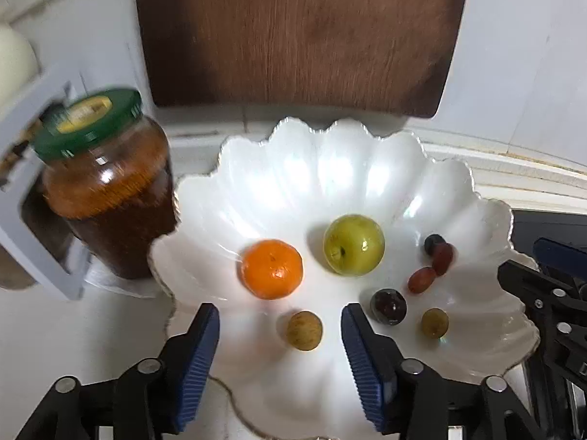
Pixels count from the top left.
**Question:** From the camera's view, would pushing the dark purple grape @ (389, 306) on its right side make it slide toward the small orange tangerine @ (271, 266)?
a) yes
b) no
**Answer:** a

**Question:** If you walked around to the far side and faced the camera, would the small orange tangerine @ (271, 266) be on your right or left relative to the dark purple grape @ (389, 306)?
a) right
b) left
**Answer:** a

